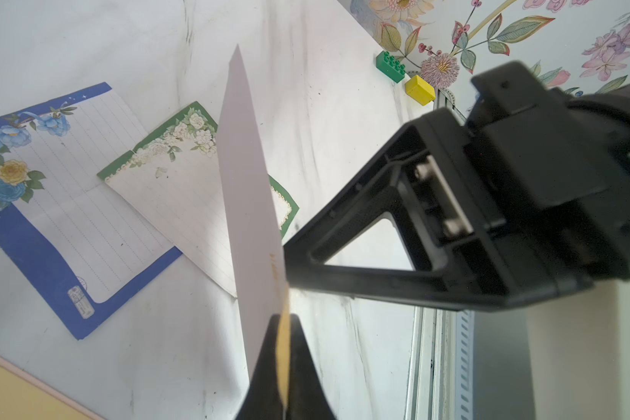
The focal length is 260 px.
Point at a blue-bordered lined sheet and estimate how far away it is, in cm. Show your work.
Pixel: (83, 185)
Edges: (10, 114), (150, 281)
Apparent span = sqrt((150 - 10)**2 + (281 - 114)**2) = 218 px
Physical span ~ 16.8 cm
Depth = focal length * physical span / apparent span = 260 * 16.8 / 218 = 20.0 cm
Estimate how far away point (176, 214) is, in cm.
24.2
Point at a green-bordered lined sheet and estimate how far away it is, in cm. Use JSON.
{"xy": [177, 192], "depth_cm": 24.9}
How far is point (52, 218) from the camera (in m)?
0.197
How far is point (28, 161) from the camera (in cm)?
20.0
